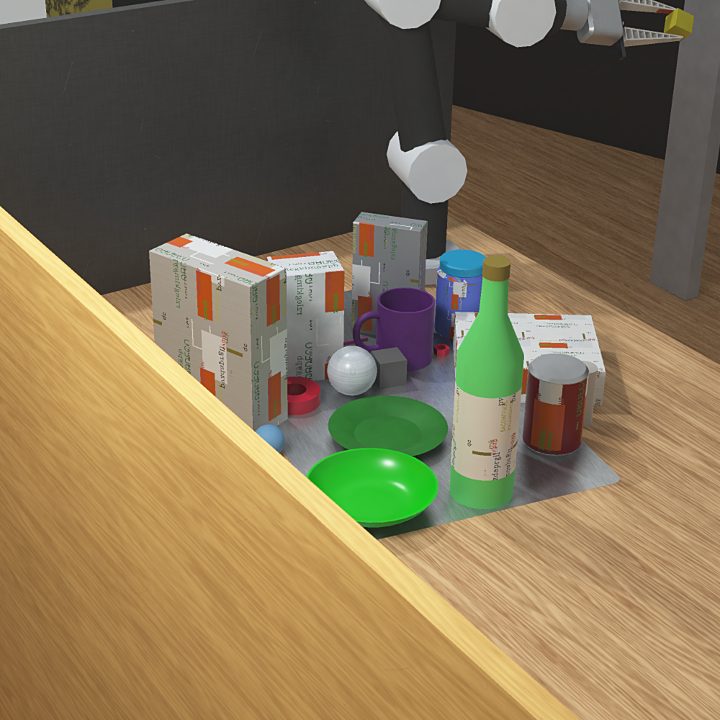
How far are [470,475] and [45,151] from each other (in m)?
0.789

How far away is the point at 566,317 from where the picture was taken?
2.012 m

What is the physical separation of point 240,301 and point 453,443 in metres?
0.306

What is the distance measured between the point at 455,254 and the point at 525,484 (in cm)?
42.8

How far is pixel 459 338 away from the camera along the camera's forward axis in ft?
6.409

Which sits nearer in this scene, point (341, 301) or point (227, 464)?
point (227, 464)

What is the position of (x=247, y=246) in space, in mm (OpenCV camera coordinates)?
(-178, -179, 2281)

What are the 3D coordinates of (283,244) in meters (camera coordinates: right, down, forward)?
(-0.123, -0.186, 2.320)

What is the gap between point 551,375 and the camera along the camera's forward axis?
1748 millimetres

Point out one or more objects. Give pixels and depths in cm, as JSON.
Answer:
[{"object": "box", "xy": [224, 324], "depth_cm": 176.0}]

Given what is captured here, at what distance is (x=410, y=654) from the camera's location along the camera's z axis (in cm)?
91.2

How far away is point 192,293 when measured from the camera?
5.821 feet

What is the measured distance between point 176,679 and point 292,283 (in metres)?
0.696

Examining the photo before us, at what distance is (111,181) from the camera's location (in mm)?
2096

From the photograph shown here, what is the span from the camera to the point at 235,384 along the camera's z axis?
70.48 inches

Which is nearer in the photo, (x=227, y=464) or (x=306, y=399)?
(x=227, y=464)

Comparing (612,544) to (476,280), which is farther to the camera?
(476,280)

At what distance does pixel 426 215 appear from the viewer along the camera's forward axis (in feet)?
7.151
